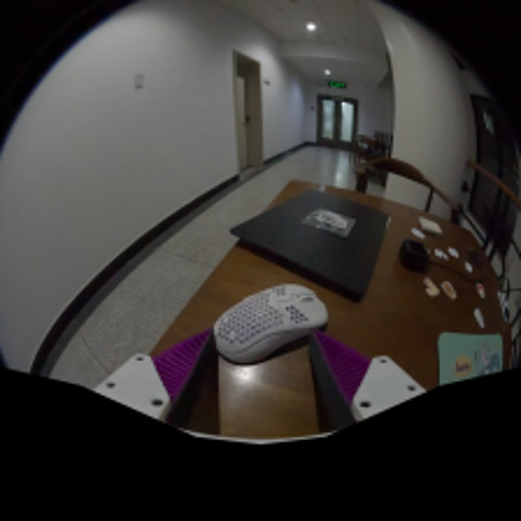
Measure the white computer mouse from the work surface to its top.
1.3 in
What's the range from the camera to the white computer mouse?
7.4 in
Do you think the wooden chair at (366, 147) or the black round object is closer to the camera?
the black round object
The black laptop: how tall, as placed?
0.6 in
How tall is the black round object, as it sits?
1.2 in
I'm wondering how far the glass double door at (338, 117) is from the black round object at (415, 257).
278.2 in
